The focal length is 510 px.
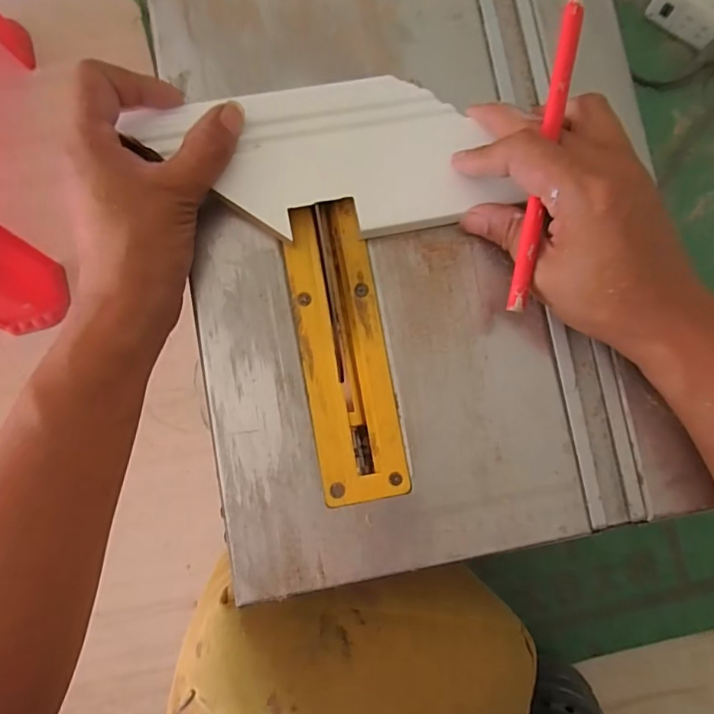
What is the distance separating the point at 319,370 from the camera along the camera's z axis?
300mm

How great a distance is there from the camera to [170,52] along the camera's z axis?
0.332 metres

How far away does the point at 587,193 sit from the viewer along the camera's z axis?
245mm

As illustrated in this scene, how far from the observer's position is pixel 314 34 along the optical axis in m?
0.338

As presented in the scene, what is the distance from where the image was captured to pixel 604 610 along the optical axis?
536 mm

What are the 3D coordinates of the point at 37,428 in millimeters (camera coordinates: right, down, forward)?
(-147, 34, 242)

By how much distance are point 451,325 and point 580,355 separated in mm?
85

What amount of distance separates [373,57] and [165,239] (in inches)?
7.05

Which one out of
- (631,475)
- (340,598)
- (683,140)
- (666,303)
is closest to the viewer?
(666,303)

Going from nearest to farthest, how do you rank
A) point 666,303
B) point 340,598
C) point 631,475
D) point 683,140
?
1. point 666,303
2. point 631,475
3. point 340,598
4. point 683,140

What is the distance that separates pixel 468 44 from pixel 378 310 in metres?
0.186

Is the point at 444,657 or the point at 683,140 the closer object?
the point at 444,657

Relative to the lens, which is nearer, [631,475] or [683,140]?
[631,475]

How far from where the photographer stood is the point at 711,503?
29.2 centimetres

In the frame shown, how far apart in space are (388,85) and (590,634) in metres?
0.563

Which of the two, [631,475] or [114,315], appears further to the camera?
[631,475]

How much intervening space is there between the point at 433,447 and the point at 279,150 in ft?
0.644

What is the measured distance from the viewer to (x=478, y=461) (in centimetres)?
29.4

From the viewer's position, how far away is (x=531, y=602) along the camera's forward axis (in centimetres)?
52.6

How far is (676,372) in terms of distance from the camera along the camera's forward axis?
0.861 ft

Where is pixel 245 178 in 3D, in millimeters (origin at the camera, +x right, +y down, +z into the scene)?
(-63, -102, 306)

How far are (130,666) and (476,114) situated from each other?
0.607m

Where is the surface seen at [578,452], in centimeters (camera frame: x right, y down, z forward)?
(13.3, 5.8, 29.7)
